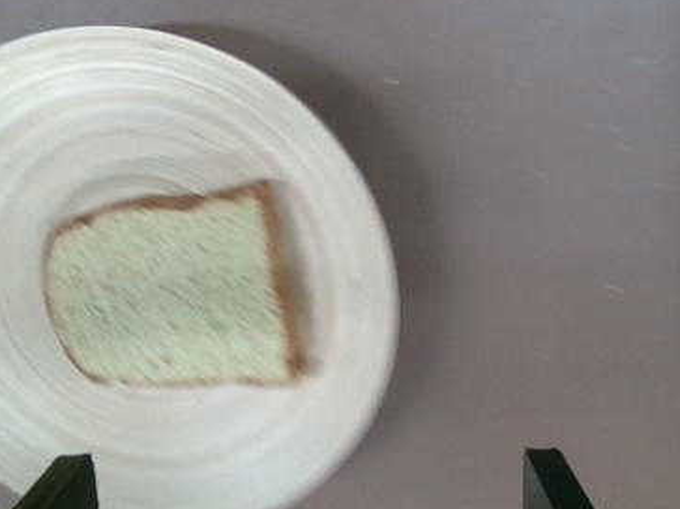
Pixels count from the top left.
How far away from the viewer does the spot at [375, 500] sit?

0.475 metres

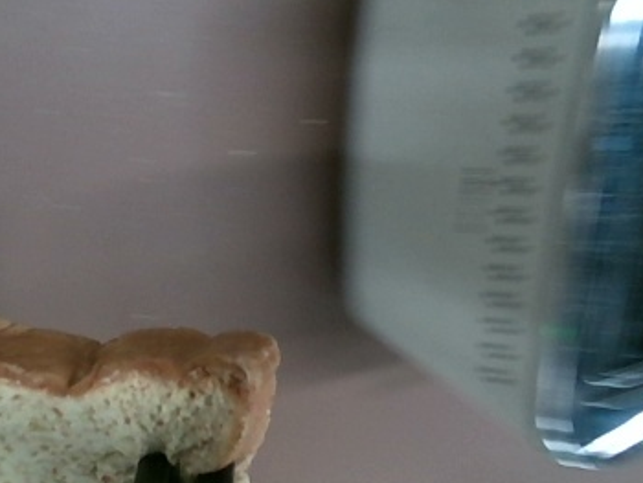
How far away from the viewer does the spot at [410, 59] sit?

0.372 metres

